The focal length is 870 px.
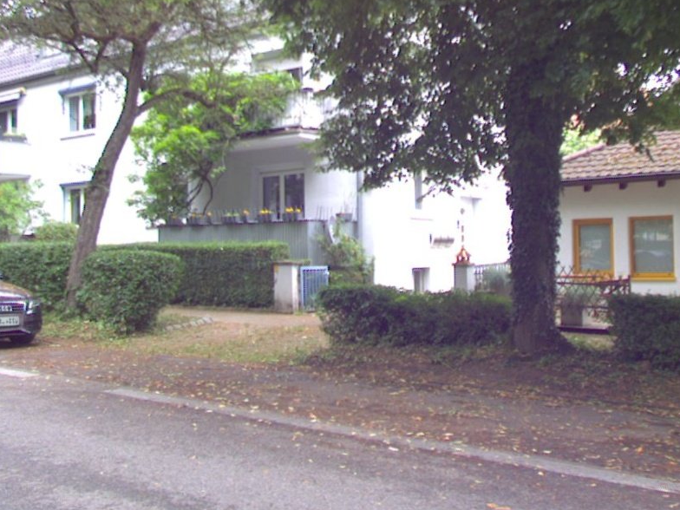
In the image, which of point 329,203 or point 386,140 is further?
point 329,203

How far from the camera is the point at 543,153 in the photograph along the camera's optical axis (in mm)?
9556

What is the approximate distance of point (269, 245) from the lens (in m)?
19.5

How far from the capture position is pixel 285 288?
17.8 metres

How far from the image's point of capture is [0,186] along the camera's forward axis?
29187 mm

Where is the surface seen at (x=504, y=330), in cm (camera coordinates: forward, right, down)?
(1070, 203, 91)

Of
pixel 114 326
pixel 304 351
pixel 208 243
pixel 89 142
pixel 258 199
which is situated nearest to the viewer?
pixel 304 351

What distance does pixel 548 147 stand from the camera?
9632 millimetres

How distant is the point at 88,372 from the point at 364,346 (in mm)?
3439

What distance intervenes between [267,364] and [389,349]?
1.59m

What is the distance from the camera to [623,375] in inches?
346

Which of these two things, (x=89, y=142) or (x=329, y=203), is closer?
(x=329, y=203)

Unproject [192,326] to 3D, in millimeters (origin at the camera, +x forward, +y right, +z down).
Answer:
(15271, -2594, 1213)

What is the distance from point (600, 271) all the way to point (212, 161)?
1077cm

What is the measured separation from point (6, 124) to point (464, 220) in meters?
16.1

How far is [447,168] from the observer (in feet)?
36.6

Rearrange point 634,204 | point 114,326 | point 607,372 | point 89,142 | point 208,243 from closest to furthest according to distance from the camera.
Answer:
point 607,372 → point 114,326 → point 634,204 → point 208,243 → point 89,142

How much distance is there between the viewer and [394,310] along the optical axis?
36.6 ft

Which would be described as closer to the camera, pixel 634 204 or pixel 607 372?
pixel 607 372

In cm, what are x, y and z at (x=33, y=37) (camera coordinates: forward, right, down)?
(1545, -550, -379)

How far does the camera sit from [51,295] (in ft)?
50.2

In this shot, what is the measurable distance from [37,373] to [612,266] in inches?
436

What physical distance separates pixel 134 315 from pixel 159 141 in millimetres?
7341
